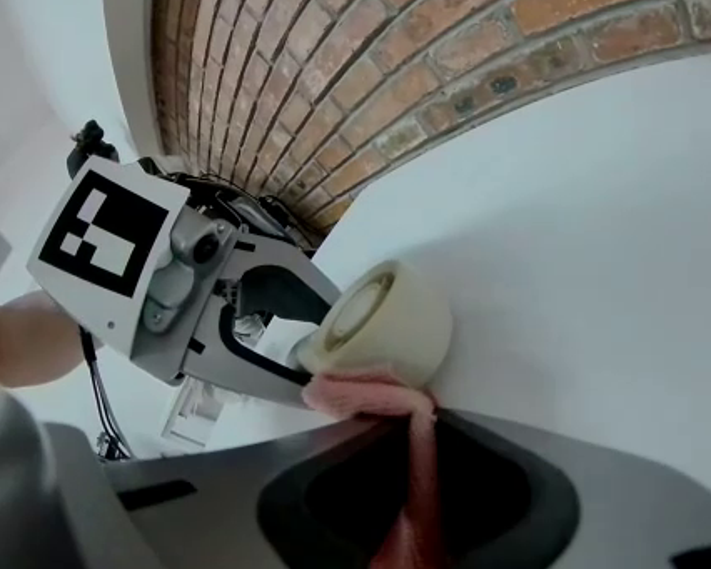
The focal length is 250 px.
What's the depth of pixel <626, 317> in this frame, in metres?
0.061 metres
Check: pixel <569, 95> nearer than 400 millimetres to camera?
yep
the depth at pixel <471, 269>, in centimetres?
15.0 centimetres
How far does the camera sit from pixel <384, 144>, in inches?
16.8 inches
